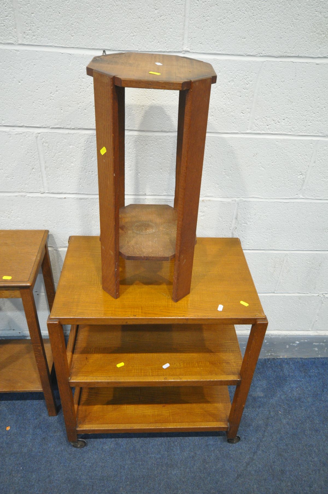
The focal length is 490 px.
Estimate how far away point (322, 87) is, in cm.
158.3
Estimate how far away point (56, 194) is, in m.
1.741
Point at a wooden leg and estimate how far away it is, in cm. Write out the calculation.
Pixel: (109, 174)
Endpoints: (107, 75), (111, 295)
Size in the image = sqrt((111 - 107)^2 + (295 - 75)^2) = 220 px
Actual size ≈ 59.3 cm
Distance from the camera = focal length * actual size / size in the image = 490 * 59.3 / 220 = 132.1 cm
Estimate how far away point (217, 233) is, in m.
1.864
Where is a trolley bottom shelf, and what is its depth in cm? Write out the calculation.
Pixel: (152, 409)
Endpoints: (77, 411), (230, 408)
Size in the image = sqrt((230 - 77)^2 + (411 - 408)^2) = 153 px
Actual size ≈ 55.3 cm
Distance from the camera = focal length * actual size / size in the image = 490 * 55.3 / 153 = 177.1 cm
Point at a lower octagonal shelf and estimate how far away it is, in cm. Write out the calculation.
Pixel: (148, 231)
Endpoints: (119, 231), (176, 233)
Size in the image = sqrt((176 - 119)^2 + (233 - 231)^2) = 57 px
Actual size ≈ 17.5 cm
Distance from the camera = focal length * actual size / size in the image = 490 * 17.5 / 57 = 150.4 cm
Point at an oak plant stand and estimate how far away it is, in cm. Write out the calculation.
Pixel: (110, 136)
Endpoints: (151, 55), (173, 300)
Size in the image = sqrt((173 - 151)^2 + (300 - 55)^2) = 246 px
Actual size ≈ 67.0 cm
Distance from the camera = focal length * actual size / size in the image = 490 * 67.0 / 246 = 133.5 cm
